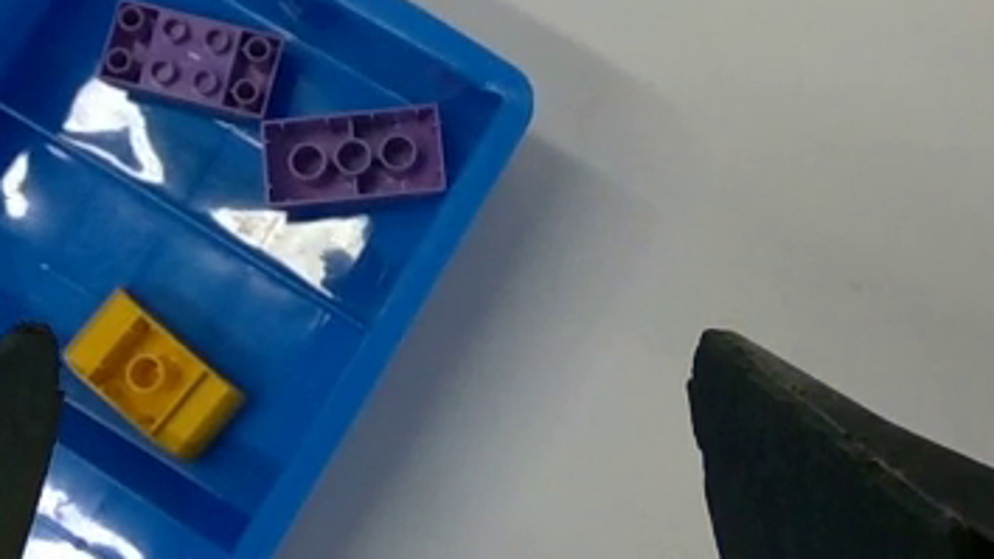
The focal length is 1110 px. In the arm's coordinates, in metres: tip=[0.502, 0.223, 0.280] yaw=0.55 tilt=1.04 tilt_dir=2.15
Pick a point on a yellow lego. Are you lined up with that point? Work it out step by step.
Yellow lego: at (178, 403)
Spot straight below the gripper: (434, 383)
Gap right in the image ~ -0.088 m
Gap up in the image ~ -0.007 m
Image right, in the arm's axes = (cos(yaw), sin(yaw)) = (cos(0.55), sin(0.55)) = (0.853, 0.523)
Image up, in the arm's axes = (-sin(yaw), cos(yaw)) = (-0.523, 0.853)
Move = gap right * image right + gap up * image up = -0.088 * (0.853, 0.523) + (-0.007) * (-0.523, 0.853) = (-0.071, -0.052) m
Target = tip + move = (0.502, 0.223) + (-0.071, -0.052) = (0.431, 0.171) m
Distance to move = sqrt((-0.071)**2 + (-0.052)**2) = 0.088 m
Lined up (within 0.02 m)? 0.088 >= 0.02, so no
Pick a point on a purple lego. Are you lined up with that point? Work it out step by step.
Purple lego: at (172, 54)
Spot straight below the gripper: (434, 383)
Gap right in the image ~ -0.094 m
Gap up in the image ~ 0.118 m
Image right, in the arm's axes = (cos(yaw), sin(yaw)) = (cos(0.55), sin(0.55)) = (0.853, 0.523)
Image up, in the arm's axes = (-sin(yaw), cos(yaw)) = (-0.523, 0.853)
Move = gap right * image right + gap up * image up = -0.094 * (0.853, 0.523) + 0.118 * (-0.523, 0.853) = (-0.142, 0.051) m
Target = tip + move = (0.502, 0.223) + (-0.142, 0.051) = (0.360, 0.274) m
Distance to move = sqrt((-0.142)**2 + 0.051**2) = 0.151 m
Lined up (within 0.02 m)? 0.151 >= 0.02, so no
